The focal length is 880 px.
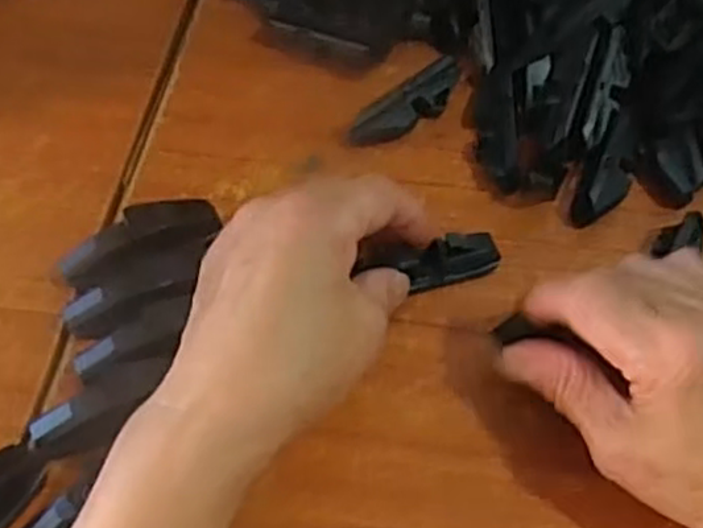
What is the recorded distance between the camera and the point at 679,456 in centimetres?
30.7

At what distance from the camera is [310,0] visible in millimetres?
495

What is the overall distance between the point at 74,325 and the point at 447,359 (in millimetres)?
165

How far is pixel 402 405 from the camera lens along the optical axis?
375 millimetres

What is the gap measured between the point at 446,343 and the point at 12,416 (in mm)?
190

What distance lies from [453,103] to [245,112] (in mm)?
111

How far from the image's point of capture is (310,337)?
314mm

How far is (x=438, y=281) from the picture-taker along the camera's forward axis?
402 mm

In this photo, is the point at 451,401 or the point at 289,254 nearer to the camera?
the point at 289,254

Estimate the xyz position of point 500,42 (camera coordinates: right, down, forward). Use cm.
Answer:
(8.1, -12.0, 47.6)

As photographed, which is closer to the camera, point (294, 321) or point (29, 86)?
point (294, 321)

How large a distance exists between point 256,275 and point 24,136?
0.210 m

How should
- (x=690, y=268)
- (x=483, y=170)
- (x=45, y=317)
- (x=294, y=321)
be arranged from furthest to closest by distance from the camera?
(x=483, y=170) > (x=45, y=317) > (x=690, y=268) > (x=294, y=321)

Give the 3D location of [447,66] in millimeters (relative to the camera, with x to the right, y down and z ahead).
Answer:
(53, -107, 477)

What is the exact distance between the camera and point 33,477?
0.349m

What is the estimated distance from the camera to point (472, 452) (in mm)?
368

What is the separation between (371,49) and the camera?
48.6cm

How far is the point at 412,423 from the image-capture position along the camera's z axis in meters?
0.372

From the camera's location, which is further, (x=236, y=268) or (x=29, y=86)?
(x=29, y=86)

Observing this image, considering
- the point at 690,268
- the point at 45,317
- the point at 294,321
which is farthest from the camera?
the point at 45,317

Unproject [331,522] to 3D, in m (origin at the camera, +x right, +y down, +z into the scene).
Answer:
(-0.008, 0.103, 0.350)

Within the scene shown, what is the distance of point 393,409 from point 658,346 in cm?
12.0

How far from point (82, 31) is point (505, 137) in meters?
0.251
